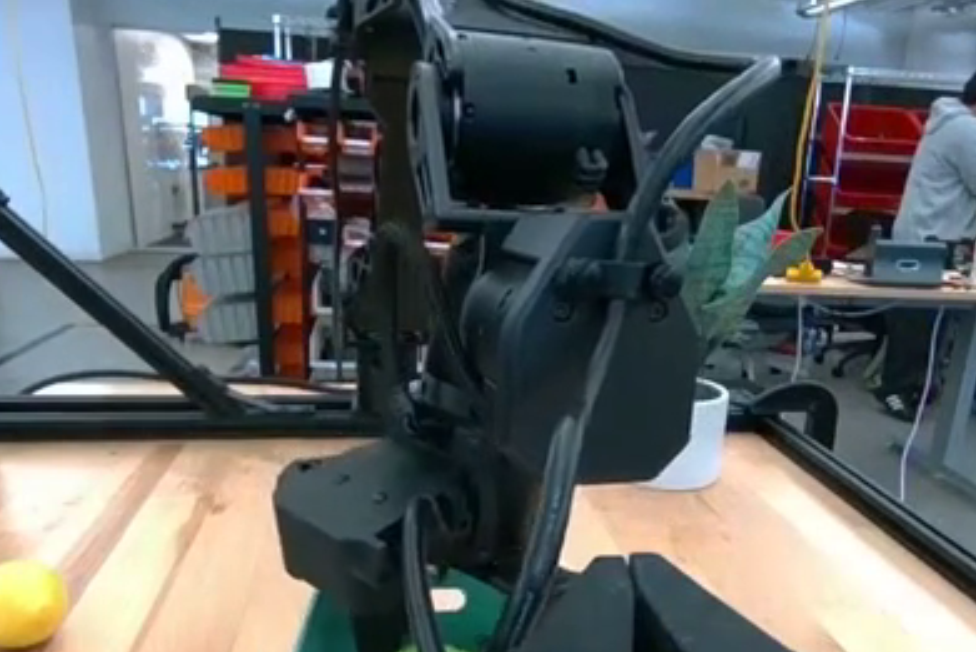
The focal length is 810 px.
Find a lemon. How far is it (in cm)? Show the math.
Pixel: (18, 603)
Endpoints: (16, 560), (16, 648)
Apparent size = 648 - 560 = 88 px
Physical size ≈ 4.3 cm
Distance from the camera = focal length × physical size / apparent size = 810 × 4.3 / 88 = 39.6 cm
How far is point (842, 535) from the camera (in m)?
0.576
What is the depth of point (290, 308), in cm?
240.0
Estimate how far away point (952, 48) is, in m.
4.321
